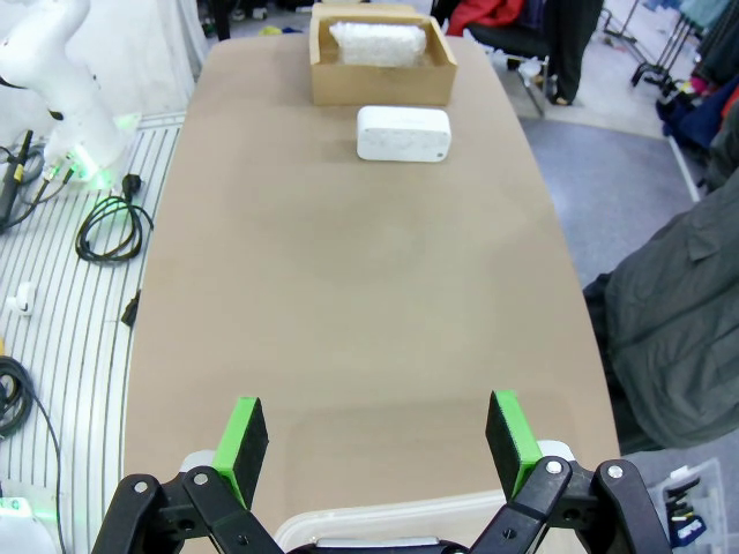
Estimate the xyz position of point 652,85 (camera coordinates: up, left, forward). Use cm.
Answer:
(162.3, -229.6, 259.7)

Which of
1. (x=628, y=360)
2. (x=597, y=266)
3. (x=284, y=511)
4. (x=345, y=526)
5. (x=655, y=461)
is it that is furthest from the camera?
(x=597, y=266)

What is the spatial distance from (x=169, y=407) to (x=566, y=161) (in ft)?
7.043

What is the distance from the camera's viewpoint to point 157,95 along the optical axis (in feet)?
5.461

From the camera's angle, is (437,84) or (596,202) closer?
(437,84)

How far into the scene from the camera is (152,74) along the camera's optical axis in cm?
155.8

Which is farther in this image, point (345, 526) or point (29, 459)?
point (29, 459)

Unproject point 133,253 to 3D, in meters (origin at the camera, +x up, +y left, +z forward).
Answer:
(0.057, 0.420, 0.664)

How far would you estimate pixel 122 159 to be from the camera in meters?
0.762

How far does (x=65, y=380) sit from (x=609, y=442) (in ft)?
2.667

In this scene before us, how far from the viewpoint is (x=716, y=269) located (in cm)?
41.6

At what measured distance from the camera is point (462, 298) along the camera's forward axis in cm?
52.3

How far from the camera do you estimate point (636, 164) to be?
6.819 ft

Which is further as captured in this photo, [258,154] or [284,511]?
[258,154]

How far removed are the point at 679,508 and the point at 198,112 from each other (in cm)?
194.0

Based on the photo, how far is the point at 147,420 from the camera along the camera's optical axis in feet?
1.389

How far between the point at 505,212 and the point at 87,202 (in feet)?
2.601

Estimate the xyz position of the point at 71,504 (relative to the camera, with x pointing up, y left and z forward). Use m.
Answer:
(-0.338, 0.461, 0.465)

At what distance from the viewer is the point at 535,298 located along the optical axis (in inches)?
20.89

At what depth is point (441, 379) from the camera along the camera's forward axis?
1.551 feet

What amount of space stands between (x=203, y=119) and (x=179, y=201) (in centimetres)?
18.6

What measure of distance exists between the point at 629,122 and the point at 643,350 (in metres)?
2.479

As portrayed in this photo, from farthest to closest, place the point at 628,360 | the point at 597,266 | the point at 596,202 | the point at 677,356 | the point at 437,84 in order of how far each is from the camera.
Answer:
the point at 596,202 > the point at 597,266 > the point at 437,84 > the point at 628,360 > the point at 677,356
